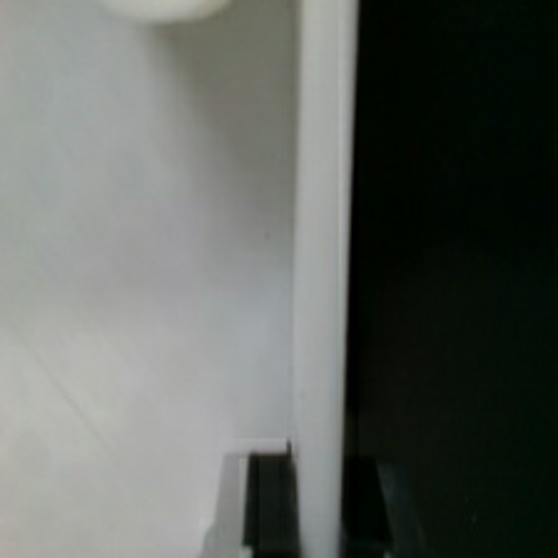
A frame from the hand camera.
What's the distance from my viewpoint to the spot at (352, 357)? (Unit: cm) Number only.

10.1

For this image, determine the depth of the spot at (464, 477). (Unit: cm) Number only.

11.3

The spot at (389, 384) — depth? (Unit: cm) Number only.

10.5

Estimate the distance from the camera to the spot at (491, 70). (Unit: cm) Number only.

8.0

depth from camera for the spot at (439, 205)
(Unit: cm) Number only.

8.7

I'd like the distance from the camera to the spot at (422, 382). (Unit: cm) Number only.

10.8

Using depth, how far is the spot at (491, 70) from the spot at (422, 382)? (Unit: cm) Number only.

4.9

I'd like the distance from the camera to the spot at (464, 265). (Unit: cm) Number only.

9.0

